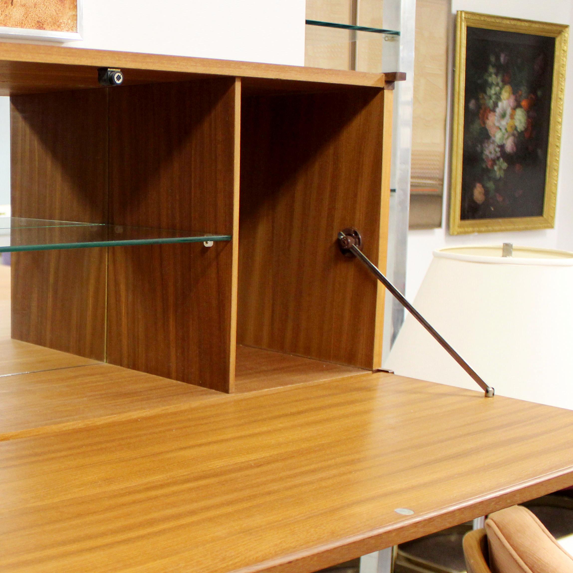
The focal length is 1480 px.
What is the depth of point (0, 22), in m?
1.99
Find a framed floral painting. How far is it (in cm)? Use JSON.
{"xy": [507, 122], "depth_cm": 381.7}
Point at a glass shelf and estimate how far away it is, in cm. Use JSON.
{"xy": [62, 235], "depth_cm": 191.2}
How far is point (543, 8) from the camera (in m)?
3.91
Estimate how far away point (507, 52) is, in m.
3.78
